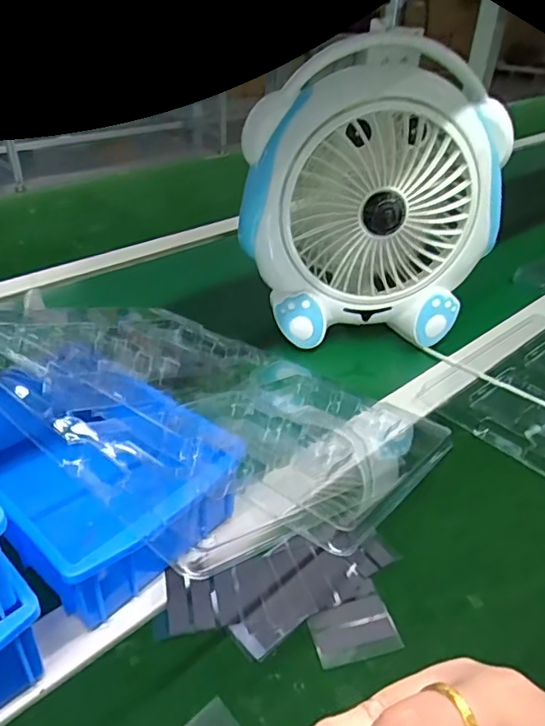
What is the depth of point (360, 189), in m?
0.504
